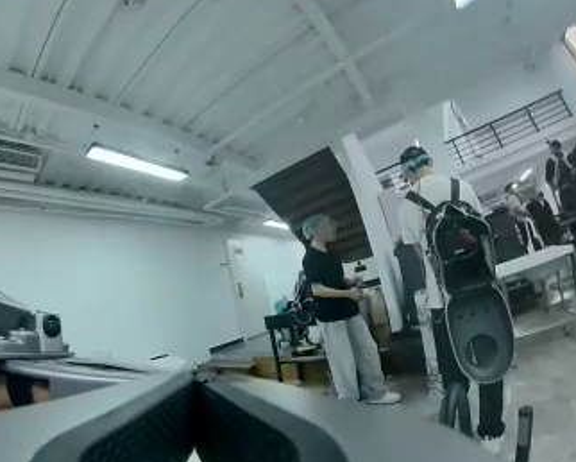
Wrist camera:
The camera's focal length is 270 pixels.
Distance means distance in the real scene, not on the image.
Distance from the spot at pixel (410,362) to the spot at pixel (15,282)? That's roughly 4.17 meters.
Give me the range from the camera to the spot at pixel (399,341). 2.87 meters or so.
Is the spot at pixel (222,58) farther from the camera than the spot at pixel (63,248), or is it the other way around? The spot at pixel (63,248), by depth.
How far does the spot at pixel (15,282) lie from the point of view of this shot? Somewhere near 1.77 meters.
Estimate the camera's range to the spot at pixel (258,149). 2.83 meters, roughly.
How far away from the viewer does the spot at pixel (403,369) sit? It's 2.70 meters away.
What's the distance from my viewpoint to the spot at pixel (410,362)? Looks like 2.72 meters.
